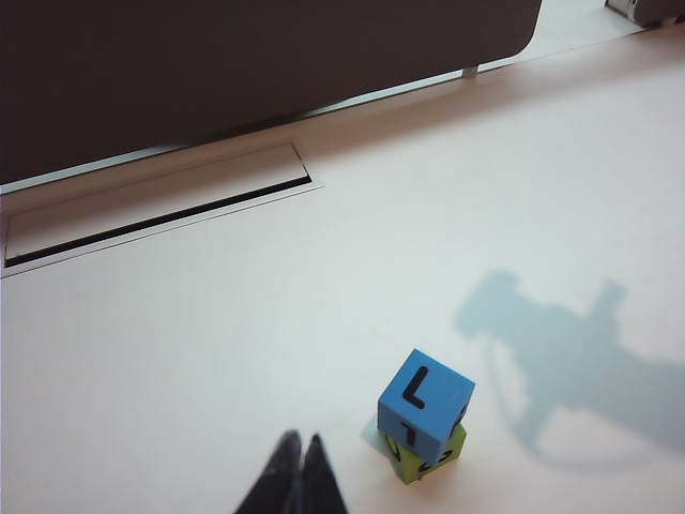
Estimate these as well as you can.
Q1. How wide does the blue block at (424,402) measure?
A1. 52 mm

